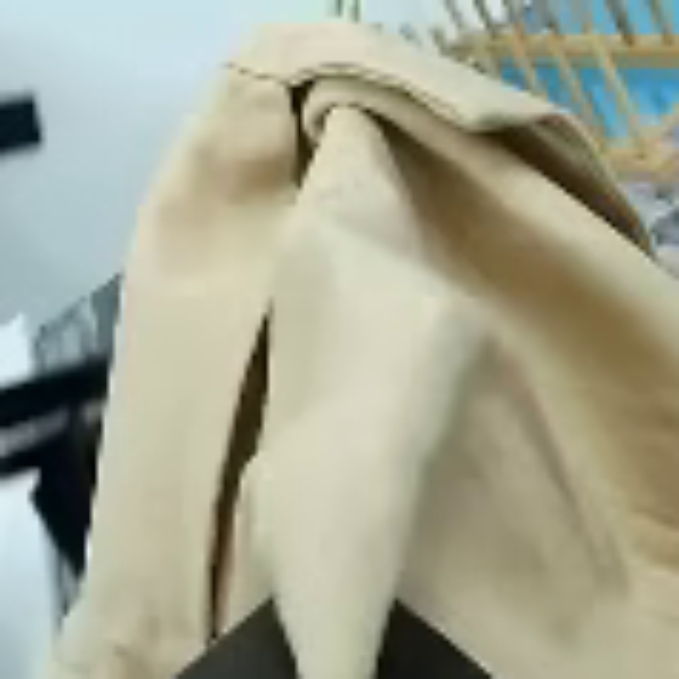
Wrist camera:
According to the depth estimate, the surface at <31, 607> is 77.8cm from the camera.
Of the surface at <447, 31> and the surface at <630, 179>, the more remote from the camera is the surface at <447, 31>.
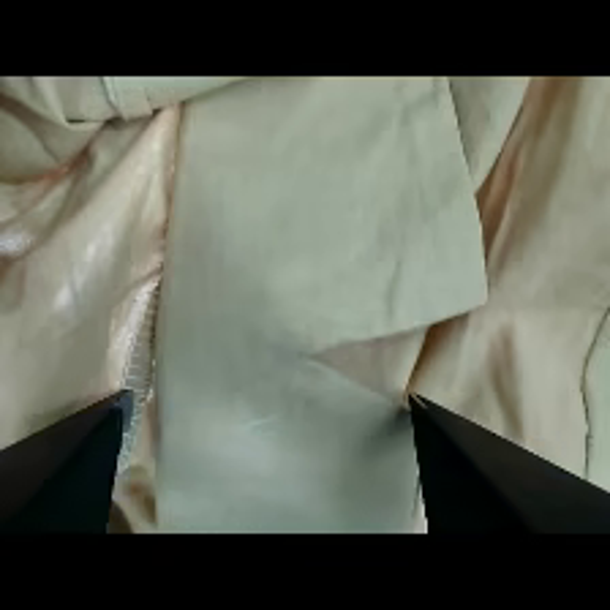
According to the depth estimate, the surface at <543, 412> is 18.3cm from the camera.
